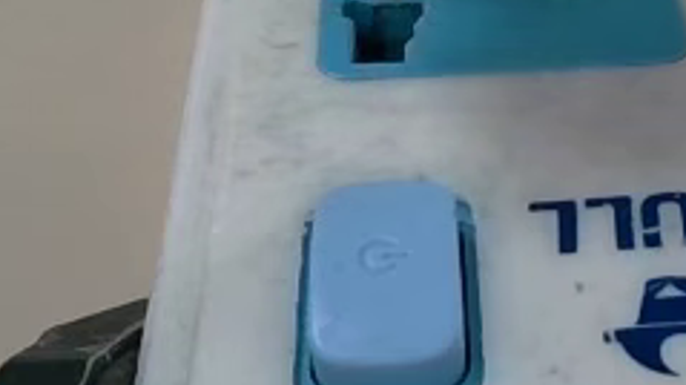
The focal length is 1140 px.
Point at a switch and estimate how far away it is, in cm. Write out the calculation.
Position in the image: (388, 305)
Endpoints: (305, 298), (462, 287)
Apparent span = sqrt((462 - 305)^2 + (298 - 287)^2) = 157 px
True span ≈ 1.1 cm
Depth = focal length * true span / apparent span = 1140 * 1.1 / 157 = 8.0 cm
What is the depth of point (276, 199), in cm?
8.6
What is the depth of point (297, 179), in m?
0.088
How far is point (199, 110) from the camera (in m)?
0.096
